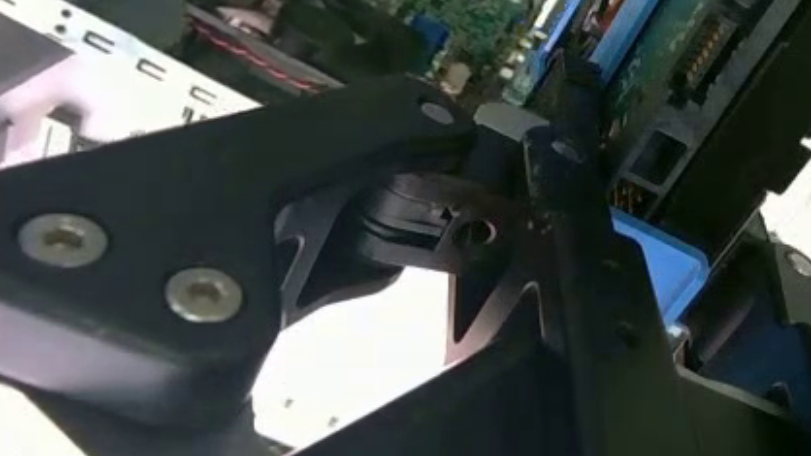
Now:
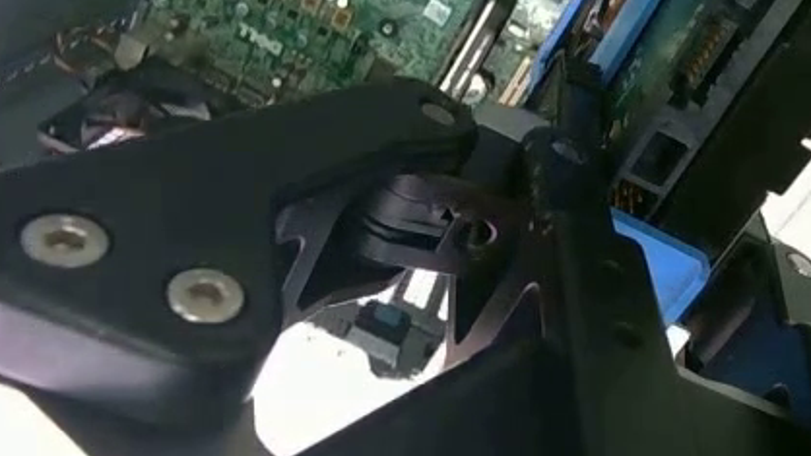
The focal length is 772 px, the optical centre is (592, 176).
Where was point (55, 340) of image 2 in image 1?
on the gripper
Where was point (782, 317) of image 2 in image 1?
on the gripper
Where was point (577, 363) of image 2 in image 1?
on the gripper
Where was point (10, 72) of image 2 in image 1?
out of view
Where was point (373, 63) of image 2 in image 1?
out of view
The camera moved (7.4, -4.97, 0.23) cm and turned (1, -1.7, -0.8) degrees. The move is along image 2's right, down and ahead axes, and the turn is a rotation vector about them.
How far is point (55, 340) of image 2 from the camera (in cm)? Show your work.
Same point in image 1: it moves with the camera, so can't triangulate
Depth by eye ≈ 6.2 cm
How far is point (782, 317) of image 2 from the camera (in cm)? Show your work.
Same point in image 1: it moves with the camera, so can't triangulate
Depth by eye ≈ 11.4 cm
